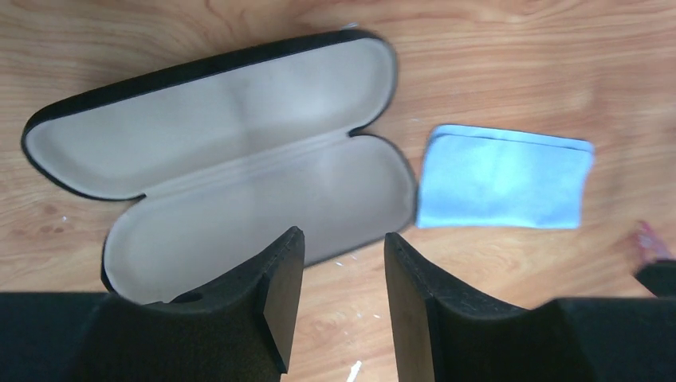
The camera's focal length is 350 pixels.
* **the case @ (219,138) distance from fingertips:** 89mm
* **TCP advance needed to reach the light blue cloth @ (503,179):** 84mm
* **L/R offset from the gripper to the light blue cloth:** 112mm to the right
